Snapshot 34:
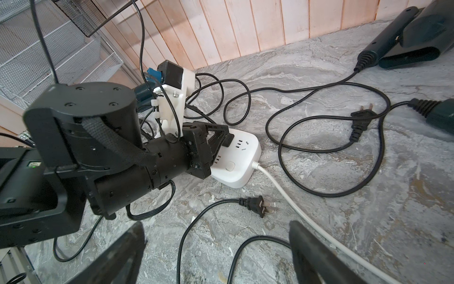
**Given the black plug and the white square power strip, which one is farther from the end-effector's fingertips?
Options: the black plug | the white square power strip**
the black plug

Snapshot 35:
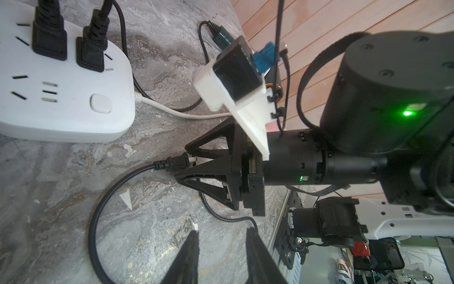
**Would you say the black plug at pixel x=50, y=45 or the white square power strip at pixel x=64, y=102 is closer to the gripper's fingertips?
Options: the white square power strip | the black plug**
the white square power strip

